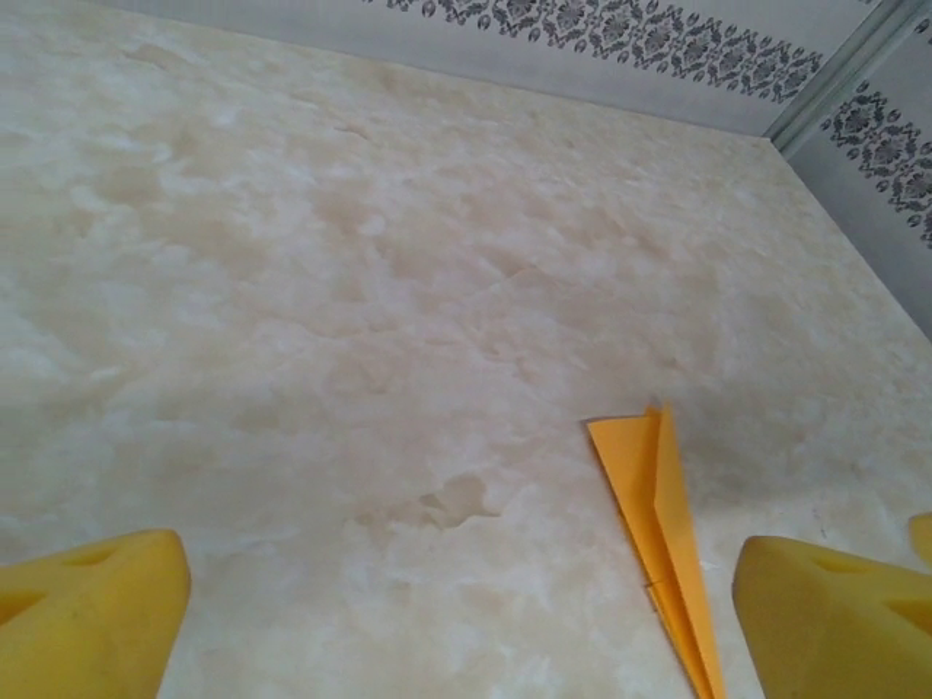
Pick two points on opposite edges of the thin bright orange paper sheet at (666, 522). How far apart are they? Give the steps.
Real size ≈ 15.0 cm
Opposite edges: (628, 419), (720, 669)
Apparent size = √((720 - 628)² + (669 - 419)²) = 266 px
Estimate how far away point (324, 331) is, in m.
0.34
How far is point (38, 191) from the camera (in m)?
0.33
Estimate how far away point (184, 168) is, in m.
0.38
